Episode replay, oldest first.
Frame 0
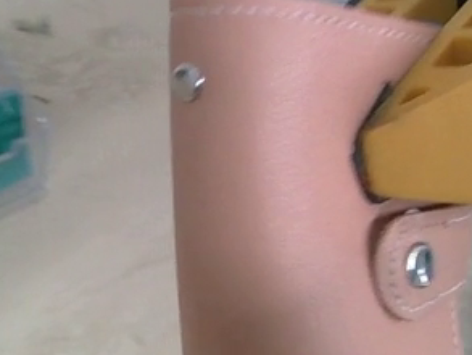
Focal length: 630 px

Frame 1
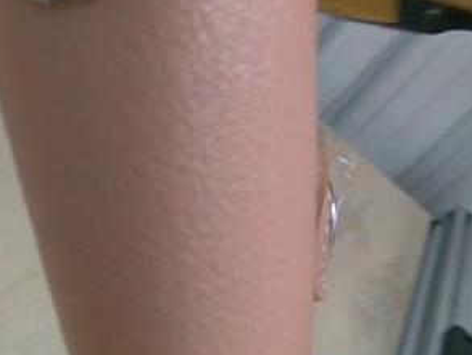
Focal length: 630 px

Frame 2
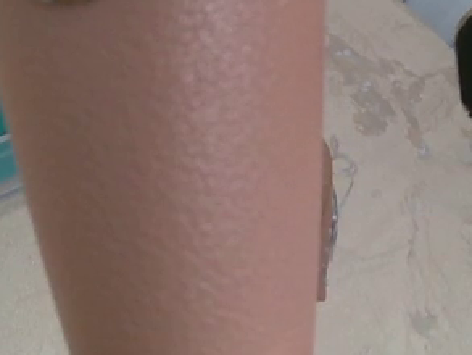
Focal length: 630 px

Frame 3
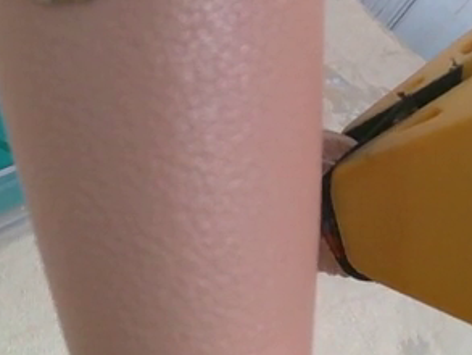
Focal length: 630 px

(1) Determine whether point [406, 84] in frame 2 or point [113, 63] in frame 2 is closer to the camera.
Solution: That would be point [113, 63] in frame 2.
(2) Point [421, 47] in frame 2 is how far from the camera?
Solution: It's roughly 60.5 cm from the lens.
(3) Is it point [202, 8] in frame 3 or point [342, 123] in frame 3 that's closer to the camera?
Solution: Point [202, 8] in frame 3 is closer.
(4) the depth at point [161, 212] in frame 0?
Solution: That's 43.6 cm.
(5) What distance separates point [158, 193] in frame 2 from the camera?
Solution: Point [158, 193] in frame 2 sits about 3.7 cm away.
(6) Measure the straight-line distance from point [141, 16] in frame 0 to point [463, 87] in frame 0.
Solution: That's roughly 47.0 cm.
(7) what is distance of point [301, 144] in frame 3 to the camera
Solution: 4.5 cm.
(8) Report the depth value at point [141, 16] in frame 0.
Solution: Close to 55.6 cm.
